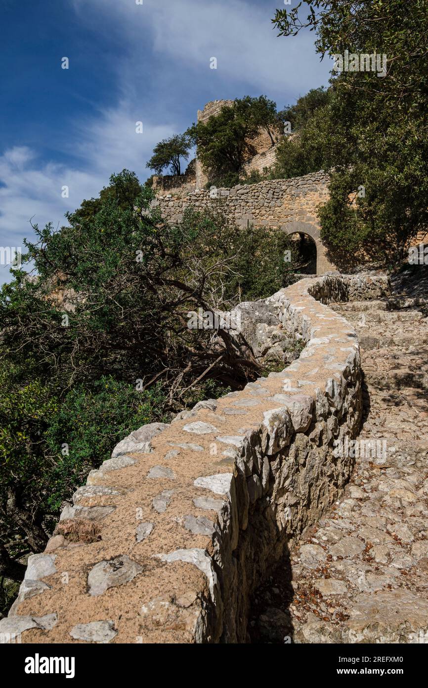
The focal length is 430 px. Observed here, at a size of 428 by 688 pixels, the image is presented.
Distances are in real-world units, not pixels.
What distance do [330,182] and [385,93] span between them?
38.0 ft

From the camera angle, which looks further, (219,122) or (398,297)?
(219,122)

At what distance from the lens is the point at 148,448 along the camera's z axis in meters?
2.78

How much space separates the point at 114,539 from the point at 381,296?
11.6 metres

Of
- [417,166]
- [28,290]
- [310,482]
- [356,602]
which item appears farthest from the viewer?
[417,166]

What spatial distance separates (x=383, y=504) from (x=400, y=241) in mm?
12374

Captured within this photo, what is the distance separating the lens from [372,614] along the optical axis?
8.66ft

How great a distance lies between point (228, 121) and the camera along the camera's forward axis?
2616 centimetres

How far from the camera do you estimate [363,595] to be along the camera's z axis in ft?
9.53

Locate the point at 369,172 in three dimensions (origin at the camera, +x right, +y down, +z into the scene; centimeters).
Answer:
(335, -369, 914)

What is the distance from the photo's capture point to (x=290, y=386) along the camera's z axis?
380 cm

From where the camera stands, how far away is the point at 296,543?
11.0ft

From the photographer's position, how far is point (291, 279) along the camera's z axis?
500 inches

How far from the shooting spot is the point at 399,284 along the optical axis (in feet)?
40.3

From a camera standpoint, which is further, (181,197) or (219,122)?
(219,122)

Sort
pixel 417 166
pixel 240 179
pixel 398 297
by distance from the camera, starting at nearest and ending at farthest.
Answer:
1. pixel 417 166
2. pixel 398 297
3. pixel 240 179

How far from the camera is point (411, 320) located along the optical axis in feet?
27.9

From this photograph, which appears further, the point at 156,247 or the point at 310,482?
the point at 156,247

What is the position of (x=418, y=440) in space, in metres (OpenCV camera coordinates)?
(2.26, 1.07, 4.70)

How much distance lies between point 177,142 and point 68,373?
3098 cm

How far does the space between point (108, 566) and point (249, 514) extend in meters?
1.20

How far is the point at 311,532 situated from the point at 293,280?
10.00 meters

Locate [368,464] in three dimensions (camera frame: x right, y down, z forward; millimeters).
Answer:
(1646, 1277, 4535)
